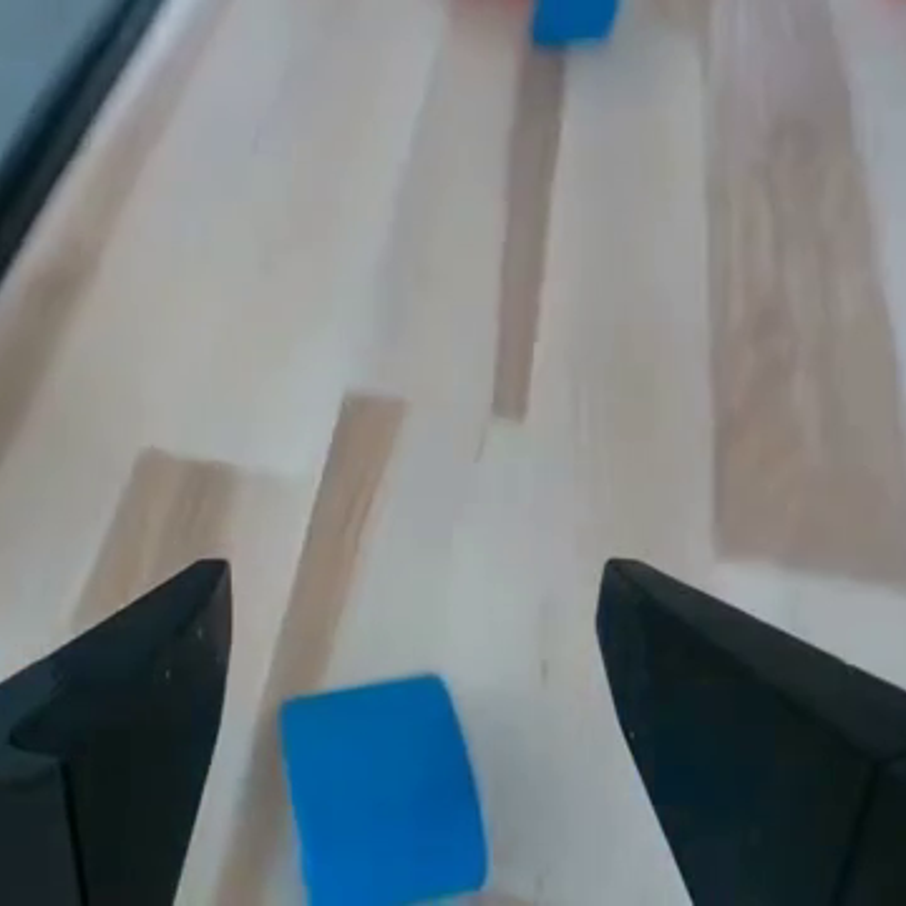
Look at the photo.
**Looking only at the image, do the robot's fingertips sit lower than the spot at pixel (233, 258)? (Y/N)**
Y

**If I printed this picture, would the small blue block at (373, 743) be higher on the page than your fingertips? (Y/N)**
N

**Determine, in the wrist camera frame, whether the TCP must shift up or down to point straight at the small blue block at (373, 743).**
down

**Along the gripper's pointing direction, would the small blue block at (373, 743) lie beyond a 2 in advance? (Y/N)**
N

